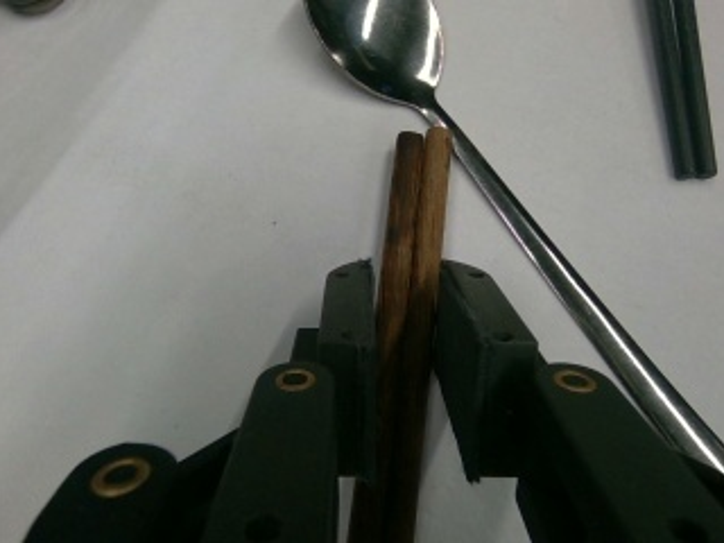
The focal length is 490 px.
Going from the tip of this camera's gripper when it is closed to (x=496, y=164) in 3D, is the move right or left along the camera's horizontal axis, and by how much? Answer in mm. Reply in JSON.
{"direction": "right", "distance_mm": 26}

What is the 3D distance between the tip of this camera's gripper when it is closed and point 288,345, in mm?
28

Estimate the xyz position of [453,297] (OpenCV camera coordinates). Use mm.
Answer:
(16, 5, 87)

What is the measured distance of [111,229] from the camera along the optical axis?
12.6 centimetres

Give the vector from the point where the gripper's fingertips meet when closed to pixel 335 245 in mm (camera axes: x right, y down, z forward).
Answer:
(-16, -14, 9)

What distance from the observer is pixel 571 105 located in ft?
0.443

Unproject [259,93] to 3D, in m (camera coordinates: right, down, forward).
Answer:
(-0.029, -0.050, 0.139)

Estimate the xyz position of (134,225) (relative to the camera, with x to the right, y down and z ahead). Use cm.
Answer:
(-5.8, -1.2, 12.6)

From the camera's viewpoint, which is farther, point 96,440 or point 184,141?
point 184,141

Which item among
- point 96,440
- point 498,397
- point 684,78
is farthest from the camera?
point 684,78

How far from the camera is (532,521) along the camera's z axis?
7.0 centimetres

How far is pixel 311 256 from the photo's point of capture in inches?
4.78

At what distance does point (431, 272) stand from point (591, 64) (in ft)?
0.293

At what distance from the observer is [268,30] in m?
0.147

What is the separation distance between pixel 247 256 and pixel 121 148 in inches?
1.96

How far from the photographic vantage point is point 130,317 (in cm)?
11.7

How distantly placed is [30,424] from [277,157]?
86 millimetres

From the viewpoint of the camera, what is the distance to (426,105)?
0.134 metres

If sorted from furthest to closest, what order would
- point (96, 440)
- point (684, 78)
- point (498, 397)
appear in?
point (684, 78) > point (96, 440) > point (498, 397)

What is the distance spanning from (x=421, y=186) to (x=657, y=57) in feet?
0.274

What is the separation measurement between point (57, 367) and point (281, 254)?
0.190ft

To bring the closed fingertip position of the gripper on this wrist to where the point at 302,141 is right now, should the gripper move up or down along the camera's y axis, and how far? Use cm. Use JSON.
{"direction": "up", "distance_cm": 4.3}

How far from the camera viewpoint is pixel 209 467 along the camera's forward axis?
0.063m

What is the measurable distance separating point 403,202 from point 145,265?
6.6 cm

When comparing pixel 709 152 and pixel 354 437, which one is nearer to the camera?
pixel 354 437

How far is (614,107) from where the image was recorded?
13.5 centimetres

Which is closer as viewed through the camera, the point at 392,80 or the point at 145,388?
the point at 145,388
